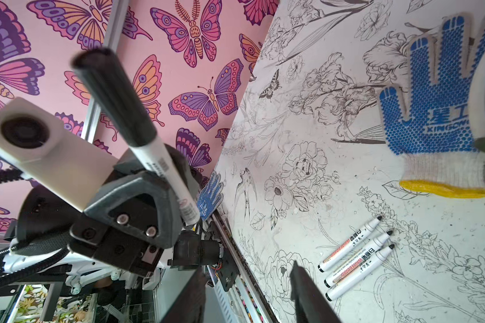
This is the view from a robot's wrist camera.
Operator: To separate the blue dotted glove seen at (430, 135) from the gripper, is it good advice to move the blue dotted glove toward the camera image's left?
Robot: no
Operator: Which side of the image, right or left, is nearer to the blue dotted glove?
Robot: right
